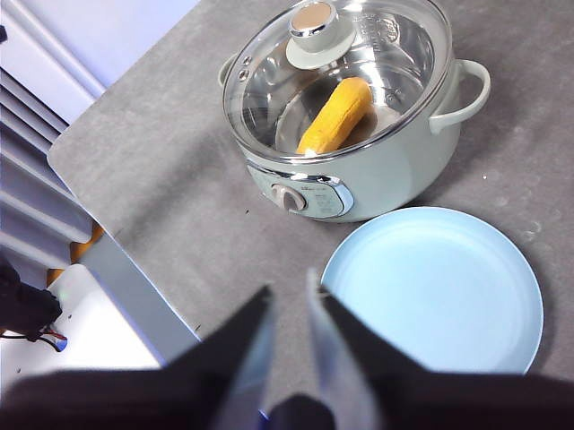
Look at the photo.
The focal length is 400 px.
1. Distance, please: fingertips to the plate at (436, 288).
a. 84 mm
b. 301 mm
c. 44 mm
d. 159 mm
b
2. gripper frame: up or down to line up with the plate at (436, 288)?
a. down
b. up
a
